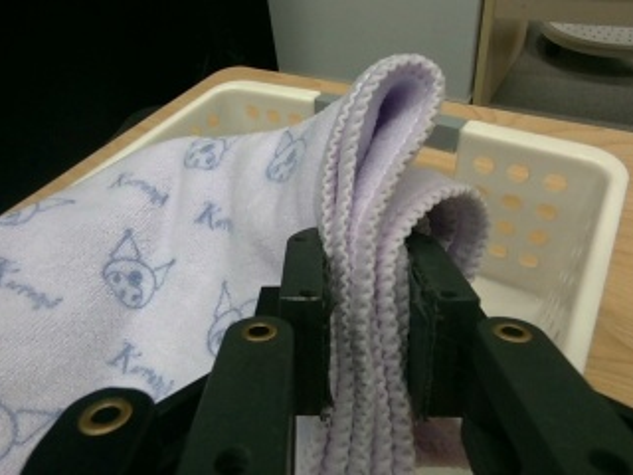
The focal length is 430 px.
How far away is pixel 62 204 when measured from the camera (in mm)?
157

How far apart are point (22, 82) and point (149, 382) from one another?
1.03 meters

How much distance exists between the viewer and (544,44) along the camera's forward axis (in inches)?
64.29

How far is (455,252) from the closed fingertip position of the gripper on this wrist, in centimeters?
3.2

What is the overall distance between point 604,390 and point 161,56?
120.1 cm

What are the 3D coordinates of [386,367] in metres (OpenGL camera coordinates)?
(0.014, -0.027, -0.088)

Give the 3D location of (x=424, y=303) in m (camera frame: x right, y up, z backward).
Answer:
(0.020, -0.012, -0.080)

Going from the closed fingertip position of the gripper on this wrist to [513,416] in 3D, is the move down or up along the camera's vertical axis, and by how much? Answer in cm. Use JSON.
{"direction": "down", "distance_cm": 1.7}

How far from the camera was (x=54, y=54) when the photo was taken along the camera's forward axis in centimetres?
92.6

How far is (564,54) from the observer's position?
5.132 feet

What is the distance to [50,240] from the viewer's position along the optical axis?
0.13 m

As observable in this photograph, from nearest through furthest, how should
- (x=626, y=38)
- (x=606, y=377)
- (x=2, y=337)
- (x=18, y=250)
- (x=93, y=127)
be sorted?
1. (x=2, y=337)
2. (x=18, y=250)
3. (x=606, y=377)
4. (x=93, y=127)
5. (x=626, y=38)

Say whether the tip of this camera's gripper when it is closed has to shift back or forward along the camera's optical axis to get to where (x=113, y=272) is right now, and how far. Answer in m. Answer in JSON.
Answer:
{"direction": "forward", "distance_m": 0.025}

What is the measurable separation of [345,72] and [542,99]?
648 mm

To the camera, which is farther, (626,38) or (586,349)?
(626,38)

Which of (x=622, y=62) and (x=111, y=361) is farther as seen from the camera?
(x=622, y=62)

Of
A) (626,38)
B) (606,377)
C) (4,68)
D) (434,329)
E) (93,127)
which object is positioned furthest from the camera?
(626,38)

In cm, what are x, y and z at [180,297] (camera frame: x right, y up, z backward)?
(-4.2, -1.9, -13.5)

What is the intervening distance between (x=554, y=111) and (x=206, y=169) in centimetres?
144.3

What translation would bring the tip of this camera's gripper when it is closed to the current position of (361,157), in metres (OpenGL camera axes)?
(0.000, 0.024, 0.018)

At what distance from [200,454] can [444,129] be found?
0.18m

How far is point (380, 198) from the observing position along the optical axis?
9.2 centimetres

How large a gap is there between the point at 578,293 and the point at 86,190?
0.575ft

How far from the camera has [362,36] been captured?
1.31 meters

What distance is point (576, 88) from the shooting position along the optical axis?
139.7 centimetres

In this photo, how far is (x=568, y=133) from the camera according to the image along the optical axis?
31.1cm

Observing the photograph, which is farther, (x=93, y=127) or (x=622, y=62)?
(x=622, y=62)
